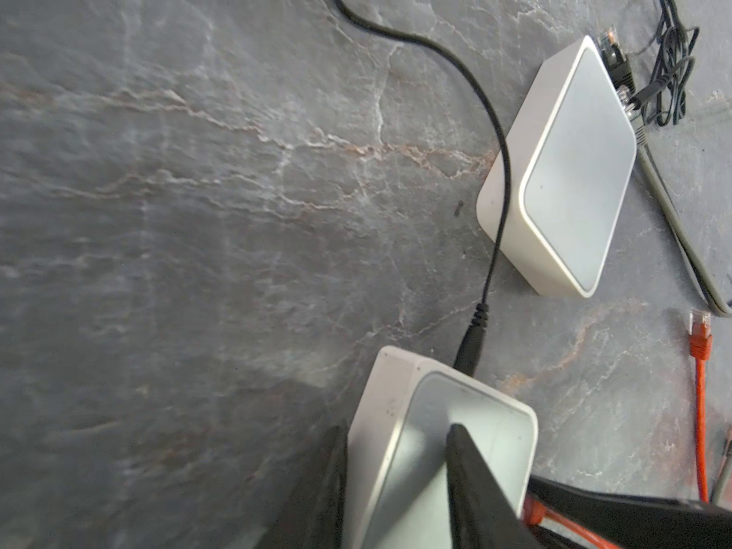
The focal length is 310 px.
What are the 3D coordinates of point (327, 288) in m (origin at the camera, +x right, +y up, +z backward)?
(-0.012, -0.004, -0.103)

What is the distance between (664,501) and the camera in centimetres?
10.5

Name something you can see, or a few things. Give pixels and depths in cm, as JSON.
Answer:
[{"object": "switch", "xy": [440, 442], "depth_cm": 9.4}]

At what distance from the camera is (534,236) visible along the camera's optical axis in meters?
0.120

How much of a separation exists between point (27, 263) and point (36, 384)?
2.4 cm

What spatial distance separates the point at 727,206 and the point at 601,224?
36.6 cm

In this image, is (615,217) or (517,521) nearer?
(517,521)

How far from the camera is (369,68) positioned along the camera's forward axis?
11.0 centimetres

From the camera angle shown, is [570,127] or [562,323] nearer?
[570,127]

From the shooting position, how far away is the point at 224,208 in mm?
89

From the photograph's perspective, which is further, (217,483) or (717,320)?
(717,320)

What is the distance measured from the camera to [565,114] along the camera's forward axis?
0.129 m

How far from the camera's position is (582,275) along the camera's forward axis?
134 millimetres

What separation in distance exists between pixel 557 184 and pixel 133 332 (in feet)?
0.505

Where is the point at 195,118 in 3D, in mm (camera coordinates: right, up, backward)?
(-45, 39, -86)

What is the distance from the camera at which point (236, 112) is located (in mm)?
90

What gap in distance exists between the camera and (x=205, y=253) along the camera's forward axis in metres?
0.087

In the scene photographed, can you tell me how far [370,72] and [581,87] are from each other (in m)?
0.104
